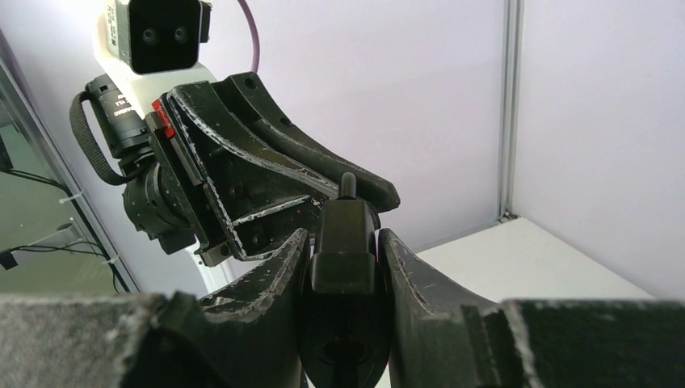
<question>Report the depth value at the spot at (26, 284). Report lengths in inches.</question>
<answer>28.2 in</answer>
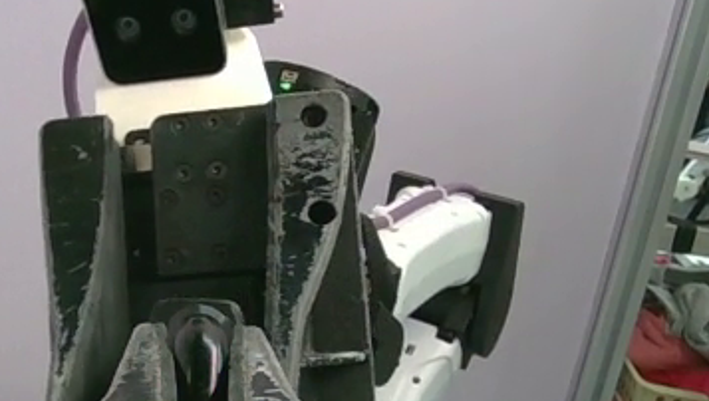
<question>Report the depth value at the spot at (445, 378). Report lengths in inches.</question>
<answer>23.7 in</answer>
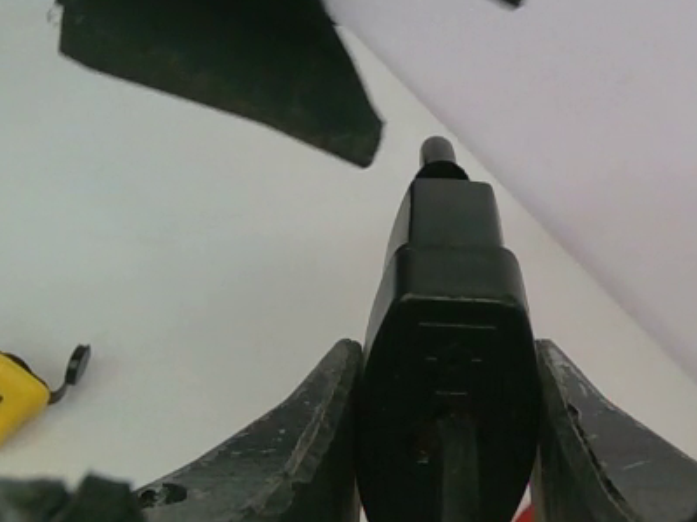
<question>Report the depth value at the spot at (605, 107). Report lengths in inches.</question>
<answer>29.3 in</answer>
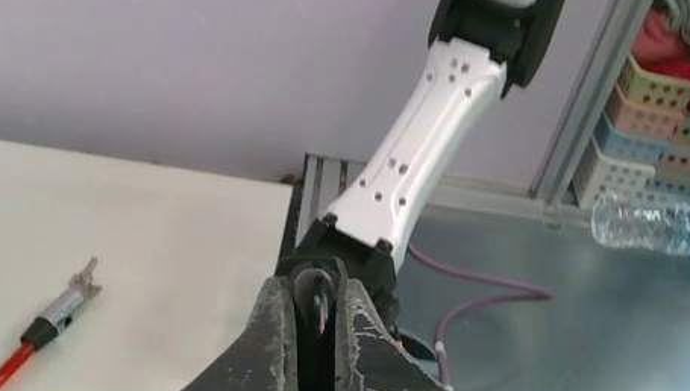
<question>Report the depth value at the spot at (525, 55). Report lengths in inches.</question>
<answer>20.8 in</answer>
